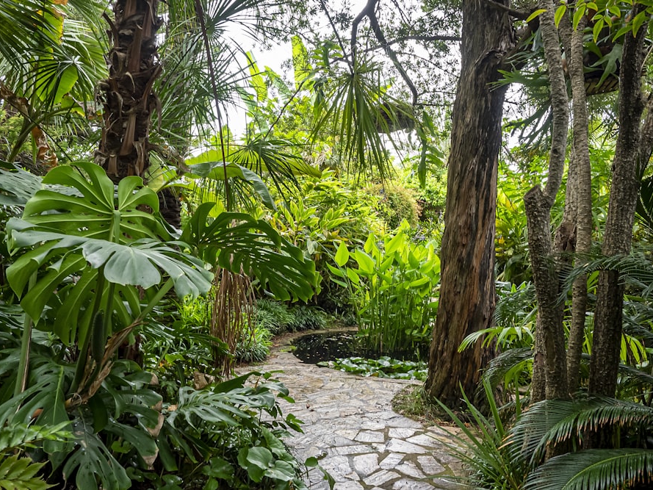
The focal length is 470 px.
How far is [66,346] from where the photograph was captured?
1.67 m

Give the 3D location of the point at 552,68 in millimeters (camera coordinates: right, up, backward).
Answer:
(875, 684, -1791)

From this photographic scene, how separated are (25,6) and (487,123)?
266cm

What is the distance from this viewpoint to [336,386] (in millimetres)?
3829

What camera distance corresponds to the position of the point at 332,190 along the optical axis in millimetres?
7574

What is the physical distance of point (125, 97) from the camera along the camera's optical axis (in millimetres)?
1988

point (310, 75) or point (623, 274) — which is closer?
point (623, 274)

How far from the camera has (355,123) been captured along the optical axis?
2.55 m

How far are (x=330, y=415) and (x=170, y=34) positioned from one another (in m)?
2.43

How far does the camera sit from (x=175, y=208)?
4.15 meters

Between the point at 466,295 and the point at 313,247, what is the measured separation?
12.3 ft

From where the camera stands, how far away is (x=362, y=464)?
230cm

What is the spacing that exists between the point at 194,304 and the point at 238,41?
3239 millimetres

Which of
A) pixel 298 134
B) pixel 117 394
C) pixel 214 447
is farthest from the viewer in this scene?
pixel 298 134

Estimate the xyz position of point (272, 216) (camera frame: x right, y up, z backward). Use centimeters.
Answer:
(-73, 39, -632)

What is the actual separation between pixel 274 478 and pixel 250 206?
171cm

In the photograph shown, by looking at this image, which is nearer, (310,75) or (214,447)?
(214,447)

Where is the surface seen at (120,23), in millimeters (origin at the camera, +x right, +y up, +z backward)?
(-898, 966, -2041)

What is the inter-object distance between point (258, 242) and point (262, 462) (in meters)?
0.80

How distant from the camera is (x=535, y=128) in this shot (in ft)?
8.73

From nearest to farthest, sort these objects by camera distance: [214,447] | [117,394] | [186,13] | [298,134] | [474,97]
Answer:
[117,394]
[214,447]
[186,13]
[474,97]
[298,134]

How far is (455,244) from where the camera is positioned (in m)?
3.00

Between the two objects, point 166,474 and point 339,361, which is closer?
point 166,474
